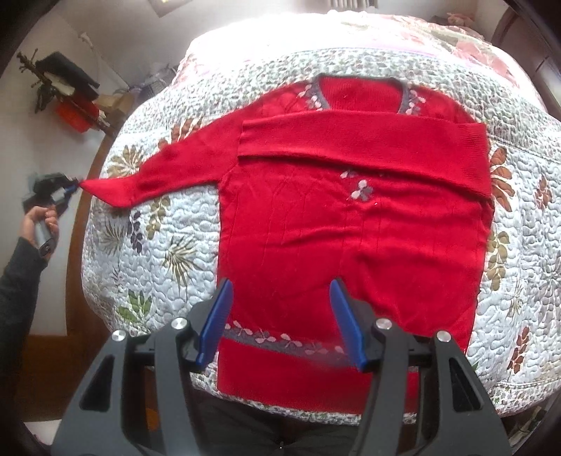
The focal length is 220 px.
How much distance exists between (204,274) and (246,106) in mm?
322

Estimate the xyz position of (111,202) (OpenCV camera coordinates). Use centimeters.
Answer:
(-40.9, -6.7, 39.6)

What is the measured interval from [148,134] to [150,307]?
0.433 m

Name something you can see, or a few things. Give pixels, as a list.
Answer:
- grey flowered hem band (280, 342)

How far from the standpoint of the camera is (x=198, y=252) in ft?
1.113

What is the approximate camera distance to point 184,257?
343mm

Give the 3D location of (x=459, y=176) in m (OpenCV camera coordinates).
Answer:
(0.267, -0.080, 0.233)

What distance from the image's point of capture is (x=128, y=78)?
153.2 centimetres

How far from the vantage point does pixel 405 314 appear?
22.9cm

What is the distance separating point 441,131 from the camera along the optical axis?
0.247m

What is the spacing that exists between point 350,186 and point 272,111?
0.660 feet

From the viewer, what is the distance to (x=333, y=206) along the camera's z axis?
28.8cm

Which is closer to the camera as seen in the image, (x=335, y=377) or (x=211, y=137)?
(x=335, y=377)

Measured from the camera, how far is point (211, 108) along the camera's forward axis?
1.300ft

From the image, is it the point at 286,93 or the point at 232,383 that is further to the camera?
the point at 286,93

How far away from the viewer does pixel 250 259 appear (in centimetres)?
30.7

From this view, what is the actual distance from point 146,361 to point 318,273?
0.236m

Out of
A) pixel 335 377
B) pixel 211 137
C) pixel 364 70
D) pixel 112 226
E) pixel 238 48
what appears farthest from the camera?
pixel 238 48
